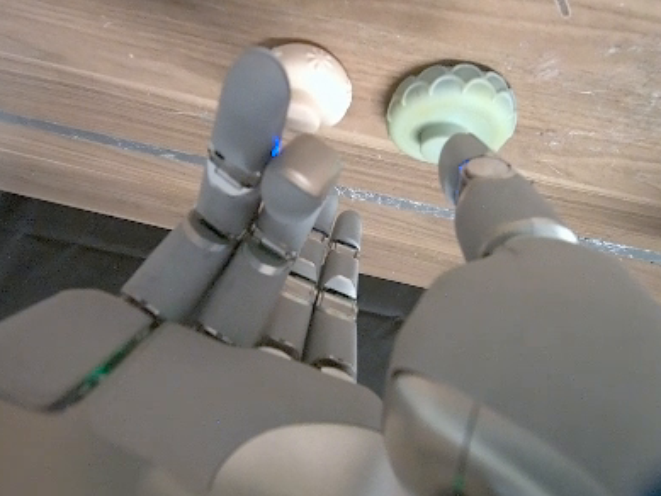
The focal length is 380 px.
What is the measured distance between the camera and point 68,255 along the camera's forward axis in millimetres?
534

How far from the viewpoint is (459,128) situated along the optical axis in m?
0.190

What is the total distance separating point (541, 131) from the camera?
0.701 feet

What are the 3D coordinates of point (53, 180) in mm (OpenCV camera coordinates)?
(-345, -77, 454)

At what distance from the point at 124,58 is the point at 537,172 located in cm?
26.0

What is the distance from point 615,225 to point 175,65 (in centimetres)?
31.9

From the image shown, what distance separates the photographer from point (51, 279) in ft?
1.722

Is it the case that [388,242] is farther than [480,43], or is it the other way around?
[388,242]

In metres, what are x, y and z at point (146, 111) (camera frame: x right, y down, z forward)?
(-0.132, -0.091, 0.268)

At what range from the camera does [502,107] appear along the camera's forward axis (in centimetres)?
18.2

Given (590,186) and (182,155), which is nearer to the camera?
(590,186)

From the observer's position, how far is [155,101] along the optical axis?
25.6 cm

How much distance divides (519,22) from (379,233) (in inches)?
9.85

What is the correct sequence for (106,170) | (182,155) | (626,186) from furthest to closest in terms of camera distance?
1. (106,170)
2. (182,155)
3. (626,186)

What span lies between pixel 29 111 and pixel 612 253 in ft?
1.643

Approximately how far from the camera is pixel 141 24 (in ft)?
0.638

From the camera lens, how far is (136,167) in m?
0.367

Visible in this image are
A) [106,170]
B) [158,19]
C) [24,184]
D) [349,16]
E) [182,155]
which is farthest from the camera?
[24,184]

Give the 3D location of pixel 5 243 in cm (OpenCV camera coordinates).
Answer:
(-48.5, -0.6, 53.9)

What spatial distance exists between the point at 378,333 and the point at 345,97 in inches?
15.55

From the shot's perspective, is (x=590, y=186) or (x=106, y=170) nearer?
(x=590, y=186)

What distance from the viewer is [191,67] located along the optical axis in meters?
0.217

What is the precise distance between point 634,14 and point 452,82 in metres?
0.064
